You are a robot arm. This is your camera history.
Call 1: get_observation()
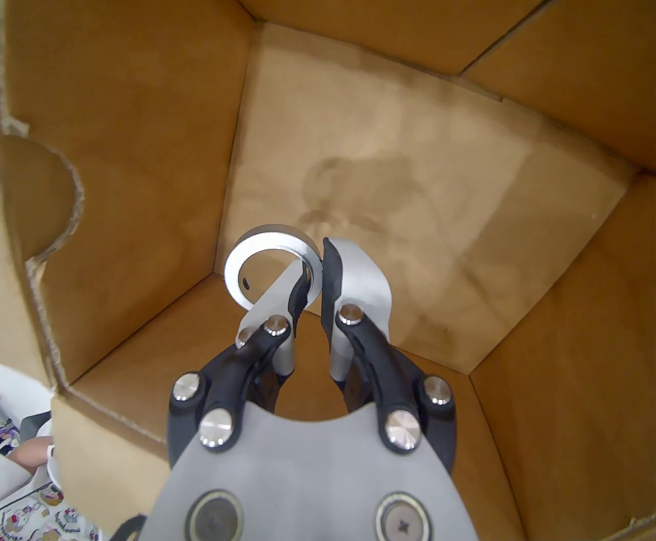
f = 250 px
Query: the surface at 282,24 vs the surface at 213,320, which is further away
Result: the surface at 213,320
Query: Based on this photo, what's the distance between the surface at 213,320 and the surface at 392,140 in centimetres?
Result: about 20.2 centimeters
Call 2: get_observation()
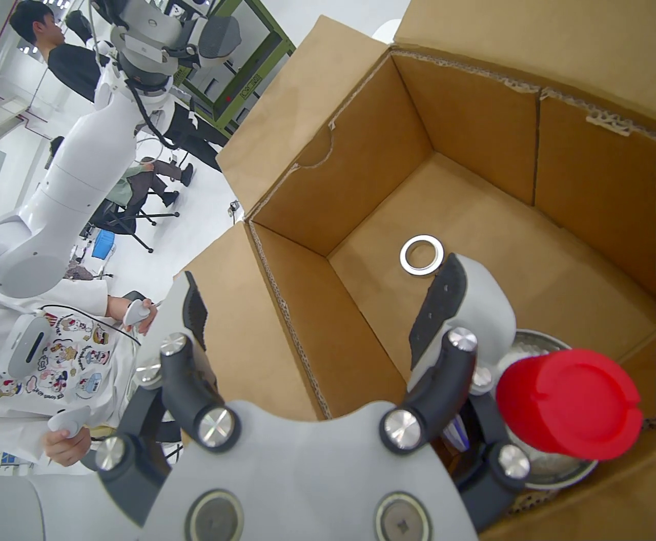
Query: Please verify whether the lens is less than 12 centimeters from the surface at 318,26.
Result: no
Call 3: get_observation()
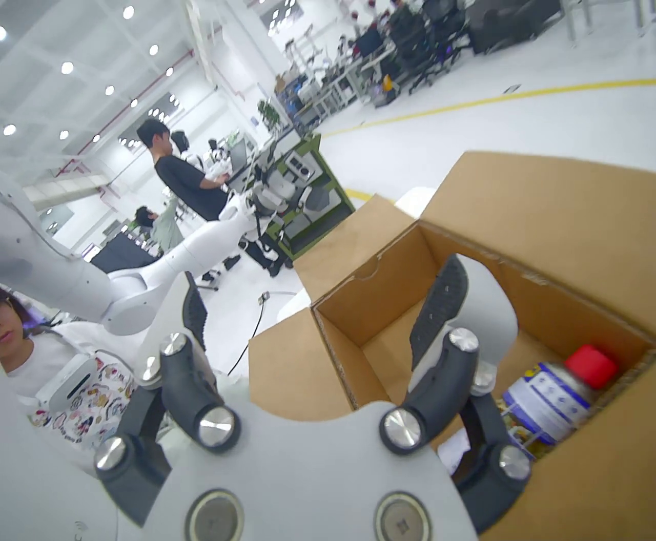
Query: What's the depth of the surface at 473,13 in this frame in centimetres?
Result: about 251.5 centimeters
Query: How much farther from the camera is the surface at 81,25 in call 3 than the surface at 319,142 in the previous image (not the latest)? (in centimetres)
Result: 273.6 centimeters
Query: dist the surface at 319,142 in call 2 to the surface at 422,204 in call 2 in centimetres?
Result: about 15.5 centimeters
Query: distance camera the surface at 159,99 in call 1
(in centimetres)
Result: about 12.2 centimeters
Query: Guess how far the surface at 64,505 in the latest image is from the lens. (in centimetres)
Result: about 18.1 centimeters
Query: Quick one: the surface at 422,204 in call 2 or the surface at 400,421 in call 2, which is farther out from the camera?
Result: the surface at 422,204 in call 2
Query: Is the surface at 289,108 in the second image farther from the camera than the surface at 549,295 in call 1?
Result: yes
